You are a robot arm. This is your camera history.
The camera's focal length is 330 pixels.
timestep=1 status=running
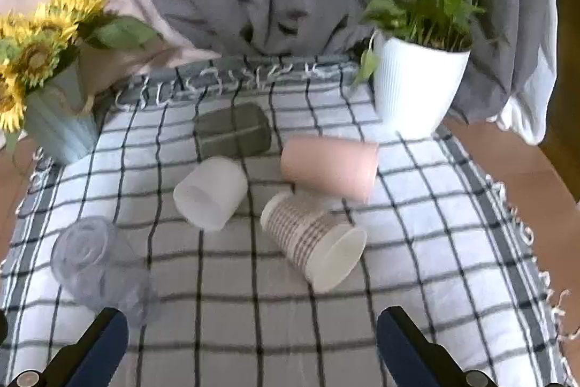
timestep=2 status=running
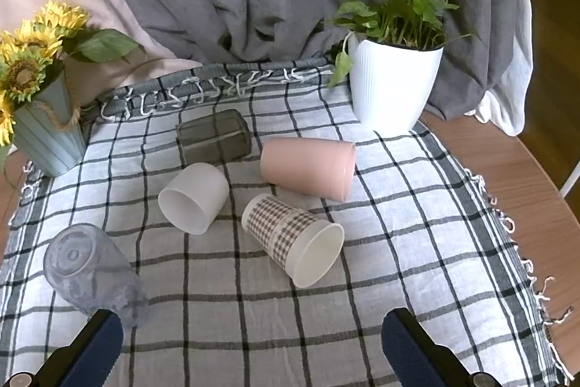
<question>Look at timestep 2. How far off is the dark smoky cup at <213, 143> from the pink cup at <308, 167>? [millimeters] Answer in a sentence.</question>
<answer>The estimated distance from the dark smoky cup at <213, 143> to the pink cup at <308, 167> is 135 millimetres.</answer>
